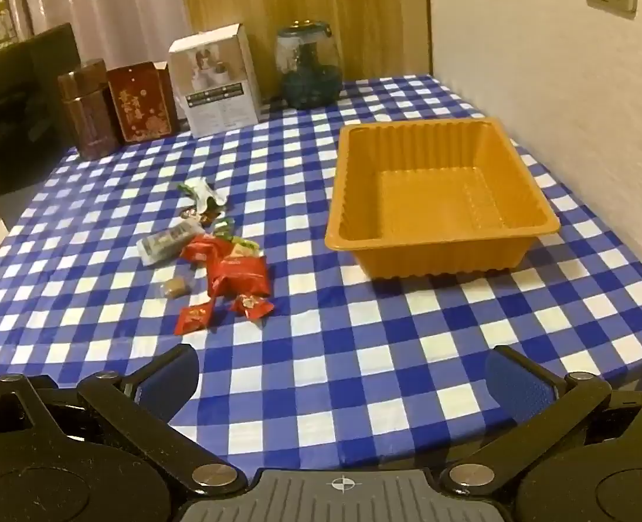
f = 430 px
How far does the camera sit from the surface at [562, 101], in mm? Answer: 467 mm.
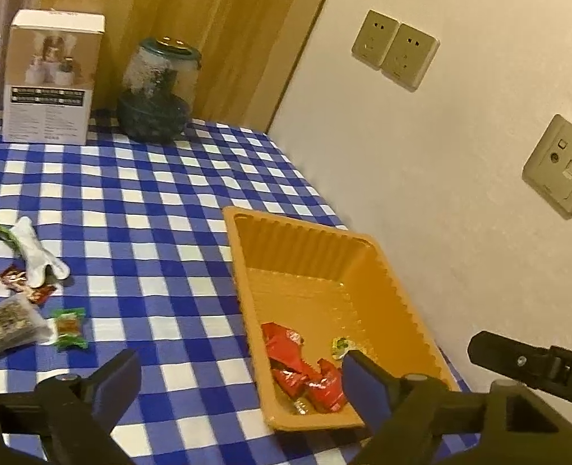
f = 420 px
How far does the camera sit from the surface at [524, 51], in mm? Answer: 427 mm.
